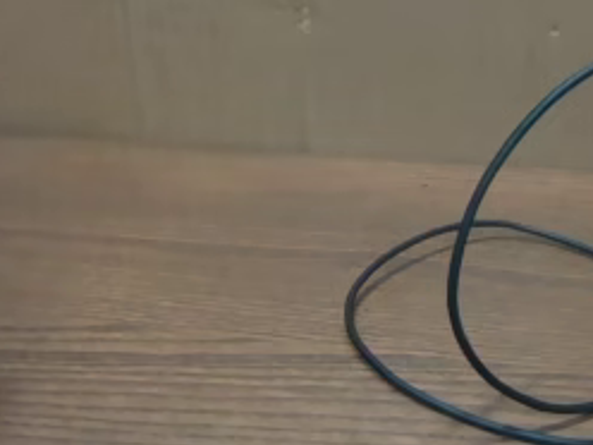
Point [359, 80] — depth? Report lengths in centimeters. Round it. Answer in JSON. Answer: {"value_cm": 62}
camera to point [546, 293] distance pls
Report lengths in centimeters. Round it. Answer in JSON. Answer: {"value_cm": 45}
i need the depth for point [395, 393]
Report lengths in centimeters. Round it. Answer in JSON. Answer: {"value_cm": 38}
